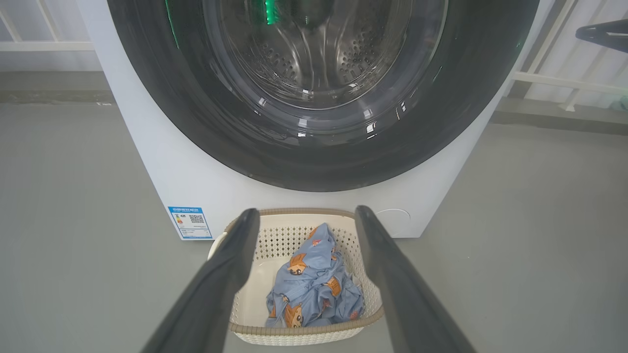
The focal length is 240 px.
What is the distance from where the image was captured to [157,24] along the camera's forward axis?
26.0 centimetres

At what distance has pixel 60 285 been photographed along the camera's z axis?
0.455 meters

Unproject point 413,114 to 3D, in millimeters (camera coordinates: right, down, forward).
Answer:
(145, -82, 346)

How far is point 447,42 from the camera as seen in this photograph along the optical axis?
0.956 ft

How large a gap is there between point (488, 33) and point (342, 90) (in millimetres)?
197

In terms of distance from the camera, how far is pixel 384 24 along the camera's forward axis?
324 mm

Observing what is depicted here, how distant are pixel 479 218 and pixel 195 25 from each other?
801mm

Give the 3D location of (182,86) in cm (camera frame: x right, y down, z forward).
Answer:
(-16.6, -10.8, 30.3)

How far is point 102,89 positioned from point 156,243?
0.843 meters

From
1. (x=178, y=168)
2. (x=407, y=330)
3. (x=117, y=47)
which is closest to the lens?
(x=407, y=330)

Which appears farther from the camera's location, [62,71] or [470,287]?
[62,71]

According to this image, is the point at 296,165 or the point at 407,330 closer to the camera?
the point at 407,330

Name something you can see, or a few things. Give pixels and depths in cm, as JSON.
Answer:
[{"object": "door", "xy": [324, 73], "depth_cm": 37.4}]

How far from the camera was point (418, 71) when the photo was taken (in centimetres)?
33.3

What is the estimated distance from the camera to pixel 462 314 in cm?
47.5

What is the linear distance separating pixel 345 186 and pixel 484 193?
2.054 feet

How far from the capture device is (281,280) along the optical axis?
17.32 inches

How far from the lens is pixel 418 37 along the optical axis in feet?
1.051
